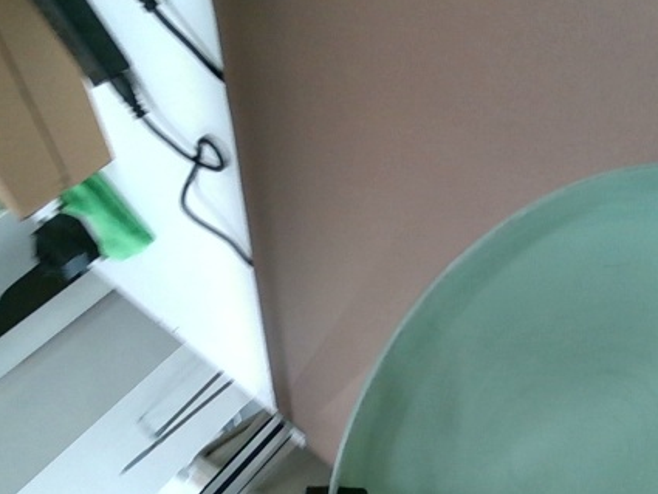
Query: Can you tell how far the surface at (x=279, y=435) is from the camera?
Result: 95.8 cm
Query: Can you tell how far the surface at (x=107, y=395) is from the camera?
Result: 218.6 cm
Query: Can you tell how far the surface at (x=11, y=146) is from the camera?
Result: 64.5 cm
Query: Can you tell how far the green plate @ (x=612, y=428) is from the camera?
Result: 18.1 cm
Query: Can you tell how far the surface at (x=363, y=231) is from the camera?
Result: 48.3 cm
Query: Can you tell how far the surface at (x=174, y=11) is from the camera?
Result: 47.4 cm
